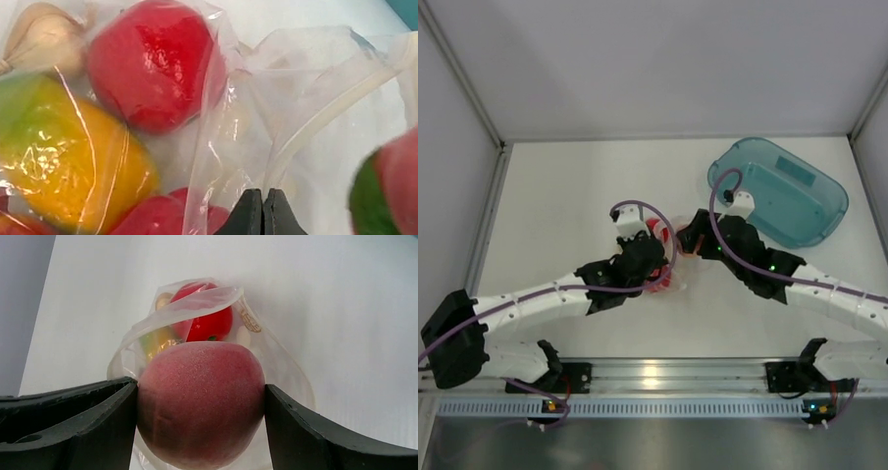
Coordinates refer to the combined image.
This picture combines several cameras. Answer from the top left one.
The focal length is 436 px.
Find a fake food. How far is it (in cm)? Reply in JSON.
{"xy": [65, 151], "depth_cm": 22.2}
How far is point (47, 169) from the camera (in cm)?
21.7
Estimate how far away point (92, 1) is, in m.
0.295
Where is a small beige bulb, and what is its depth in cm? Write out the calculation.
Position in the image: (44, 39)
Opposite edges: (8, 37), (86, 48)
Apparent span = sqrt((86 - 8)**2 + (48 - 37)**2) = 79 px
Actual span ~ 4.8 cm
Depth = focal length * actual span / apparent span = 436 * 4.8 / 79 = 26.5 cm
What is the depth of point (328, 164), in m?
0.340
